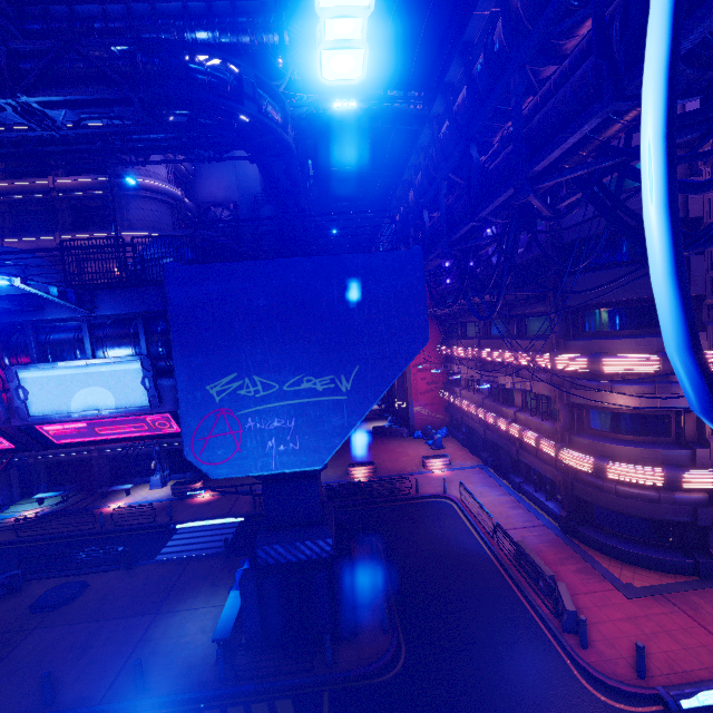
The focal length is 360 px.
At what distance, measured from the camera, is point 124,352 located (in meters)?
10.3

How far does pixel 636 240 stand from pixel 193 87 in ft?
56.5

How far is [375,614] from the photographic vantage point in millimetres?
14242

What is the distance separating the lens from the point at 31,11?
118 ft

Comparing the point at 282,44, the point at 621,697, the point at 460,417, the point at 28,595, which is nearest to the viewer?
the point at 282,44

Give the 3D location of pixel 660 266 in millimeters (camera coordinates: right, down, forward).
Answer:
(1097, -324, 1288)

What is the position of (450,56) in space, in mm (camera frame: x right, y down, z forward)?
(2643, -8428, 10008)

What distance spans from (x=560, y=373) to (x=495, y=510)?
940 cm

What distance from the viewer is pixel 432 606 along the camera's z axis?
14656mm

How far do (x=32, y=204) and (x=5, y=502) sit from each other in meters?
25.3

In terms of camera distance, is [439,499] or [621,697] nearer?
[621,697]

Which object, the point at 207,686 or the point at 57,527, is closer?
the point at 207,686

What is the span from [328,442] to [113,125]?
684 inches

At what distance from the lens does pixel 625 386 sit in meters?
15.5

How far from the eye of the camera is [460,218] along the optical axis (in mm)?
11430

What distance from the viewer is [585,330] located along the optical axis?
1727 cm

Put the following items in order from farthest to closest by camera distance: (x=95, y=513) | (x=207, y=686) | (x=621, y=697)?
(x=95, y=513) > (x=207, y=686) > (x=621, y=697)

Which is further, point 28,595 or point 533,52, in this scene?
point 28,595

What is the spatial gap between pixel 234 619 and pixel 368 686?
5.47m

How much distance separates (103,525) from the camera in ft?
76.4

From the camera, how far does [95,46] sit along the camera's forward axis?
550 inches

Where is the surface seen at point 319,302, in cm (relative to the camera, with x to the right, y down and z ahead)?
(-107, -155, 1020)

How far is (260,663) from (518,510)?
1576cm
